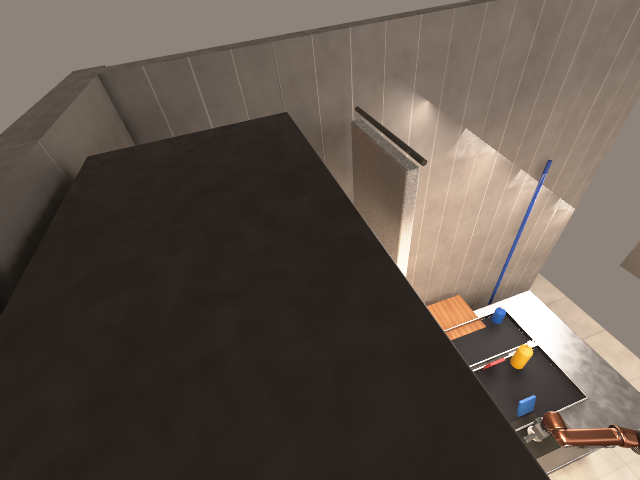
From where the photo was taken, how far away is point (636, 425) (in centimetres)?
167.5

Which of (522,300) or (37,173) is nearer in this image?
(37,173)

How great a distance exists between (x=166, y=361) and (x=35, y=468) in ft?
0.353

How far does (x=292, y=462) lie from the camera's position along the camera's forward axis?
0.718ft

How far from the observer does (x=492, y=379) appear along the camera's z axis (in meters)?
1.913

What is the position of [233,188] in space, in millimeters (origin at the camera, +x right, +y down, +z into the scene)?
(-139, -83, 496)

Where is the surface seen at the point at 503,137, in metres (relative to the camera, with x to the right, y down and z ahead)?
(0.967, -0.540, 1.631)

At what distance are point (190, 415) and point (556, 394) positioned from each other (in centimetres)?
229.5

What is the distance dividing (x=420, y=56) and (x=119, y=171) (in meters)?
1.171

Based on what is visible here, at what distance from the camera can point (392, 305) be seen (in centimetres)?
30.5

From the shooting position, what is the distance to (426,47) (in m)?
1.210

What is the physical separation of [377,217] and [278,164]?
30.81 inches

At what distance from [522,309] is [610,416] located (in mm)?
727

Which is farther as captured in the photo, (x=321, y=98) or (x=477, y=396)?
(x=321, y=98)

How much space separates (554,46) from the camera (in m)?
1.384

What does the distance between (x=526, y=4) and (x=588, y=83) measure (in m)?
0.670

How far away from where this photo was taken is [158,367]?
0.283 m

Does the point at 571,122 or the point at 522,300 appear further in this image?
the point at 522,300

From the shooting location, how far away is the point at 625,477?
2184mm

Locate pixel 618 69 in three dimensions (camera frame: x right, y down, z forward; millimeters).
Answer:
(1528, -873, 1584)

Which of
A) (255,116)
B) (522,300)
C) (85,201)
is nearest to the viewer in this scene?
(85,201)

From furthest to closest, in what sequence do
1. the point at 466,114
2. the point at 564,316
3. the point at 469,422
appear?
the point at 564,316 > the point at 466,114 > the point at 469,422

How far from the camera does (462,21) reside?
119.1 centimetres
